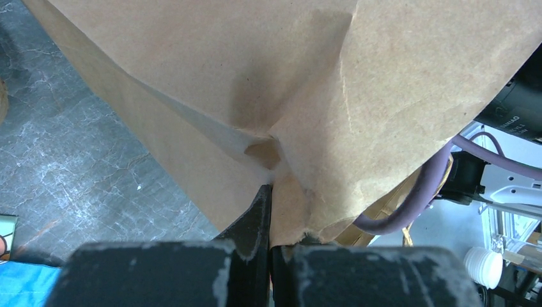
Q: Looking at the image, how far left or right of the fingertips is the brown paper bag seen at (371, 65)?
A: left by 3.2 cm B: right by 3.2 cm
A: B
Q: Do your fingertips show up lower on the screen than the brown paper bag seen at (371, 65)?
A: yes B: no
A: A
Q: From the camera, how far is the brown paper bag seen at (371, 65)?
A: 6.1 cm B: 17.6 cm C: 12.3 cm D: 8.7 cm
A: D
